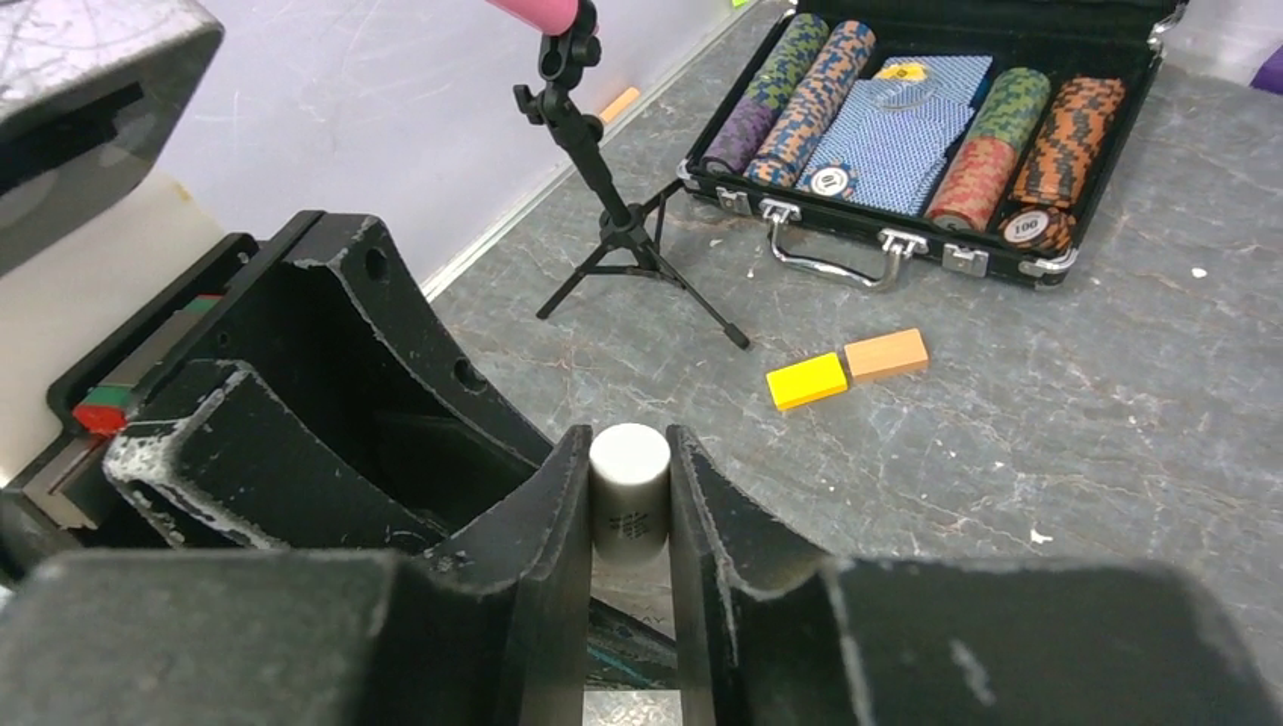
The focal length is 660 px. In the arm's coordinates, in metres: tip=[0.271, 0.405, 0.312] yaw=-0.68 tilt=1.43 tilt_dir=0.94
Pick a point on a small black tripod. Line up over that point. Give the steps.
Small black tripod: pixel (568, 52)
Going straight down, the gripper lands at: (797, 630)
Gap right in the image ≈ -0.070 m
Gap up in the image ≈ 0.290 m
Image right, in the arm's axes = (cos(yaw), sin(yaw)) = (cos(-0.68), sin(-0.68)) = (0.778, -0.629)
Image up, in the arm's axes = (-sin(yaw), cos(yaw)) = (0.629, 0.778)
Move = gap right × image right + gap up × image up = -0.070 × (0.778, -0.629) + 0.290 × (0.629, 0.778) = (0.128, 0.270) m
Target = tip + move = (0.271, 0.405) + (0.128, 0.270) = (0.399, 0.675) m
Length of the move = √(0.128² + 0.270²) = 0.299 m
Lined up before the move (within 0.02 m)? 0.299 ≥ 0.02, so no
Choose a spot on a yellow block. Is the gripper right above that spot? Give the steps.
Yellow block: pixel (808, 381)
Going straight down, the gripper lands at: (797, 630)
Gap right in the image ≈ 0.028 m
Gap up in the image ≈ 0.158 m
Image right, in the arm's axes = (cos(yaw), sin(yaw)) = (cos(-0.68), sin(-0.68)) = (0.778, -0.629)
Image up, in the arm's axes = (-sin(yaw), cos(yaw)) = (0.629, 0.778)
Move = gap right × image right + gap up × image up = 0.028 × (0.778, -0.629) + 0.158 × (0.629, 0.778) = (0.121, 0.105) m
Target = tip + move = (0.271, 0.405) + (0.121, 0.105) = (0.392, 0.510) m
Length of the move = √(0.121² + 0.105²) = 0.160 m
Lined up (within 0.02 m)? 0.160 ≥ 0.02, so no
